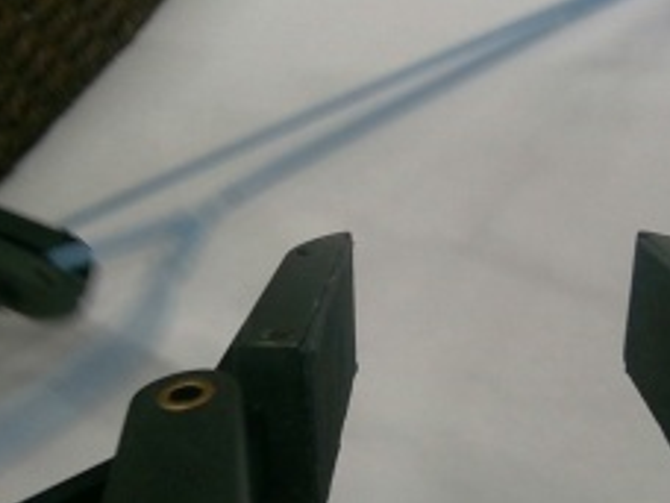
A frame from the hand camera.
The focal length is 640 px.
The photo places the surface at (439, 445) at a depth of 200 mm.
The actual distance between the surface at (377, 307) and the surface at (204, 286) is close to 82 mm.
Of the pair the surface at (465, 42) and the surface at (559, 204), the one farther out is the surface at (465, 42).
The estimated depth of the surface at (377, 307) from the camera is 236 mm.
